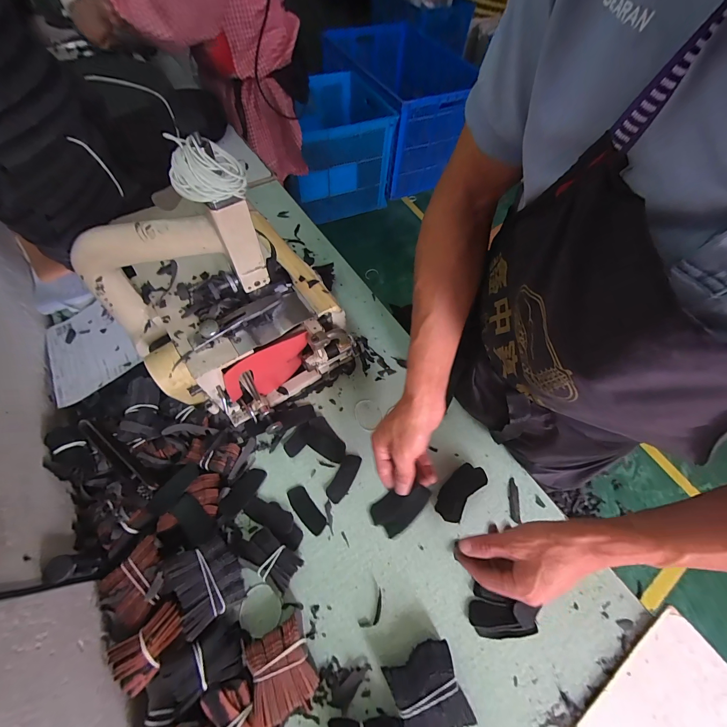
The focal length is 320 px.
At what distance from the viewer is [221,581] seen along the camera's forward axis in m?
0.374

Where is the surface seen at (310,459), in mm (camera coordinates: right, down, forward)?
(-79, 144, 478)

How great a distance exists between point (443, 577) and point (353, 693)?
0.516 ft

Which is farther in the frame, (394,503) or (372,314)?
(372,314)

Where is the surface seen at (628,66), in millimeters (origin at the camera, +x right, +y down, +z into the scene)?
(129, -145, 155)

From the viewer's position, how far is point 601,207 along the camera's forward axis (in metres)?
0.181

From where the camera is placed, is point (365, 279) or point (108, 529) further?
point (365, 279)

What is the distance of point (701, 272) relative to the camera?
6.41 inches

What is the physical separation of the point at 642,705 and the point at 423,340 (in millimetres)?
465

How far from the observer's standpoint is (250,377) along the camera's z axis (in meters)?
0.434

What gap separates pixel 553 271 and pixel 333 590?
1.412ft

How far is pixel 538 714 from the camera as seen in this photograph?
0.350 m

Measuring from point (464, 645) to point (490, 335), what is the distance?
36.9 cm

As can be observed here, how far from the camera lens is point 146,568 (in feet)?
1.252

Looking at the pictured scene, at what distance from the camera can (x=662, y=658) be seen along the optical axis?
368 mm

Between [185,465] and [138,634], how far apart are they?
180 millimetres

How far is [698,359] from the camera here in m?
0.158

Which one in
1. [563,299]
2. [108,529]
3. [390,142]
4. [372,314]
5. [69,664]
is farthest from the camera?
[390,142]

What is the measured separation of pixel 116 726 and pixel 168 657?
2.30 inches

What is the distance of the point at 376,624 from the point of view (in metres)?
0.386

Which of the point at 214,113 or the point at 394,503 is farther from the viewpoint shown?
the point at 214,113

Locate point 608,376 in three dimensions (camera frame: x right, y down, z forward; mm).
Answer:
(158, 8, 205)

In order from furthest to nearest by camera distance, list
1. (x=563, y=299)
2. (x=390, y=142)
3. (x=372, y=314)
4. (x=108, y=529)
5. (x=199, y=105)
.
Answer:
(x=390, y=142), (x=199, y=105), (x=372, y=314), (x=108, y=529), (x=563, y=299)
